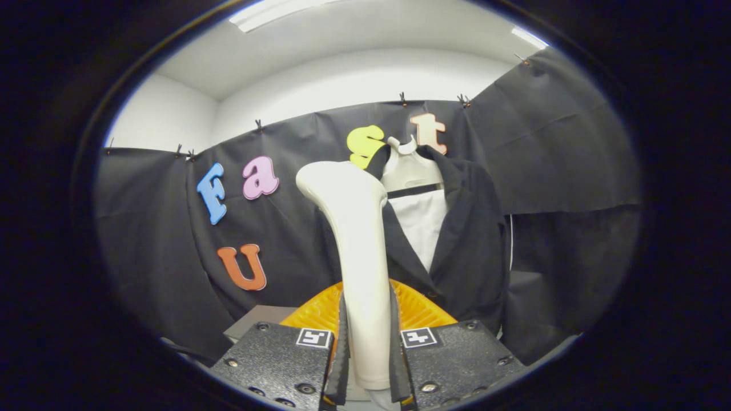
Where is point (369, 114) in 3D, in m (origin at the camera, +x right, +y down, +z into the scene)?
(-0.008, -0.553, 0.836)

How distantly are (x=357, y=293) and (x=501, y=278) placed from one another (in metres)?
0.42

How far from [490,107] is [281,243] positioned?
1288 mm

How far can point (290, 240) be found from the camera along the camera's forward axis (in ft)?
2.44

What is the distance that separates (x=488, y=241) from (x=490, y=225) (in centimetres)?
4.1

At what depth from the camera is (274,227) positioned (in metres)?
0.74

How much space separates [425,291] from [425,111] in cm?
103.3

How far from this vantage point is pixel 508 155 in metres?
0.66

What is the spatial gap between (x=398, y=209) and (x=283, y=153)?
68.4cm

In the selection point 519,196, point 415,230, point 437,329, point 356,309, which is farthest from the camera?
point 519,196

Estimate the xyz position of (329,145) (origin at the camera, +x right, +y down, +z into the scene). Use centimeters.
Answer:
(-18.9, -33.0, 78.9)

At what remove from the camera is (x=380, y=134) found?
824 mm

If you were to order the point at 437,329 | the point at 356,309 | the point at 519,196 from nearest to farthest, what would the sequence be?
the point at 437,329 → the point at 356,309 → the point at 519,196

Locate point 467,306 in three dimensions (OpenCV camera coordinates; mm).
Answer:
(218, 255, 314)

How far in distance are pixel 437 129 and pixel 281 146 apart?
0.82 m

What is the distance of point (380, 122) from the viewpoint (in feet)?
2.76

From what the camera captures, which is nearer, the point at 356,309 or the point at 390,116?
the point at 356,309

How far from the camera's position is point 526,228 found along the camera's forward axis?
686mm

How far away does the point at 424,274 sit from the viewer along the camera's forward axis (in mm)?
302

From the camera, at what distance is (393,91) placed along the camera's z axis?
862 millimetres

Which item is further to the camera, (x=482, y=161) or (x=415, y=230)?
(x=482, y=161)

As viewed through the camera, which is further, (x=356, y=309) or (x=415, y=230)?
(x=415, y=230)

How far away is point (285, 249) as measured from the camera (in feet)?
2.43
